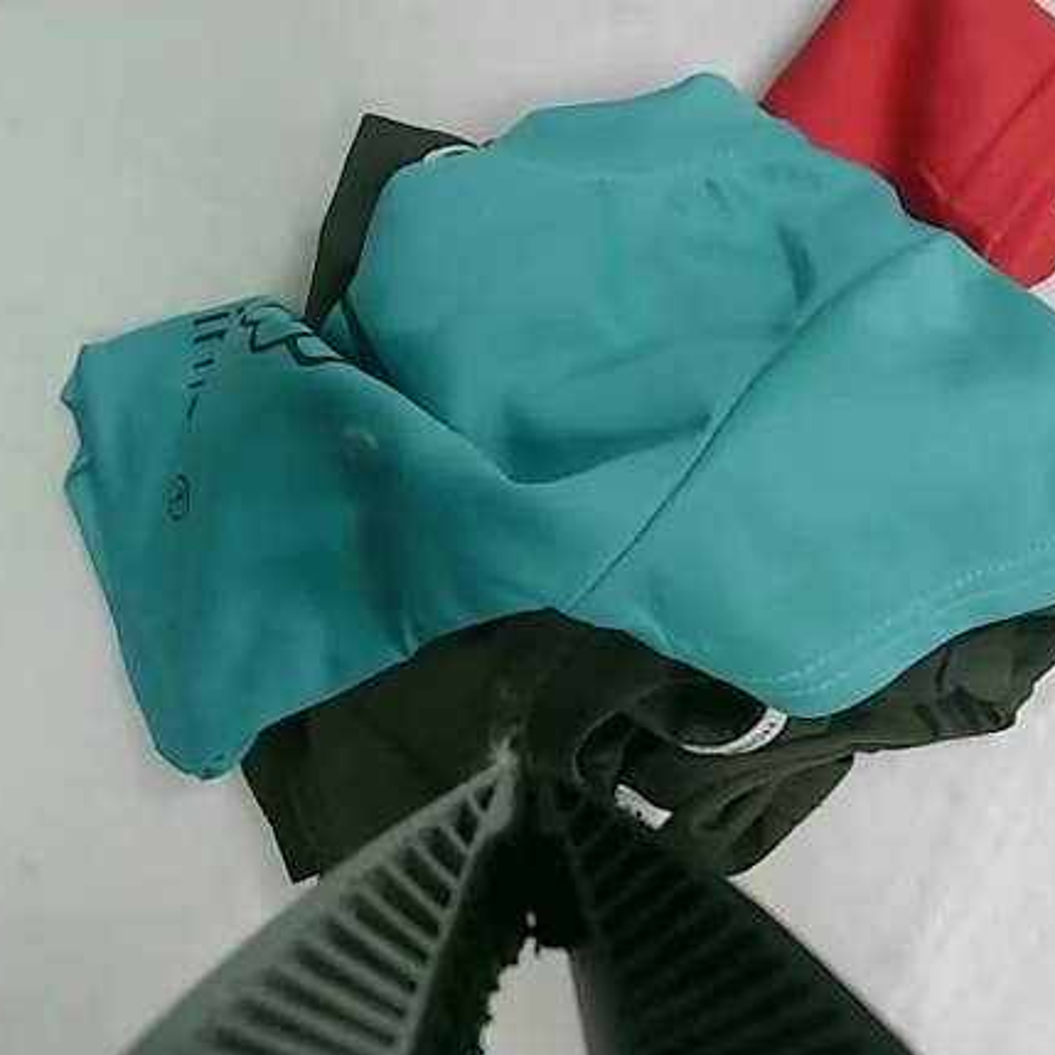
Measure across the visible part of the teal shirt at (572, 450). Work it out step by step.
Real size ≈ 26.3 cm
Edge pixels: (112, 608), (1029, 294)
Apparent size = √((1029 - 112)² + (608 - 294)²) = 969 px
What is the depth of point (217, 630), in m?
0.269
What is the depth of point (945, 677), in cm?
25.7
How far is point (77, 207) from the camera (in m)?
0.357
